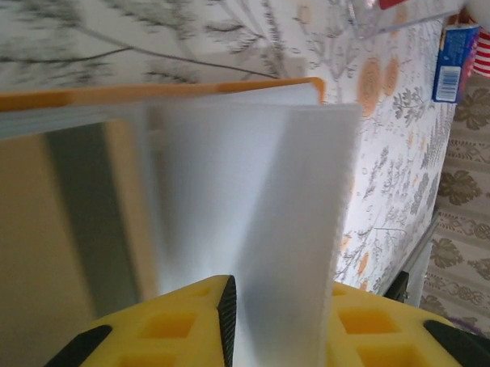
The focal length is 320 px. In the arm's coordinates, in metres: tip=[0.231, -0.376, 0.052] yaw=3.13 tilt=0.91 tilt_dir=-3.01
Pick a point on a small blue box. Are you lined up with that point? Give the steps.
Small blue box: at (449, 61)
Spot straight below the gripper: (189, 249)
Error right in the image ~ 0.324 m
Error up in the image ~ 0.063 m
Image right, in the arm's axes = (cos(yaw), sin(yaw)) = (cos(3.13), sin(3.13)) = (-1.000, 0.012)
Image up, in the arm's axes = (-sin(yaw), cos(yaw)) = (-0.012, -1.000)
Move = error right * image right + error up * image up = 0.324 * (-1.000, 0.012) + 0.063 * (-0.012, -1.000) = (-0.325, -0.059) m
Target = tip + move = (0.231, -0.376) + (-0.325, -0.059) = (-0.094, -0.435) m
Length of the move = sqrt((-0.325)**2 + (-0.059)**2) = 0.330 m
Lined up (within 0.02 m)? 0.330 >= 0.02, so no
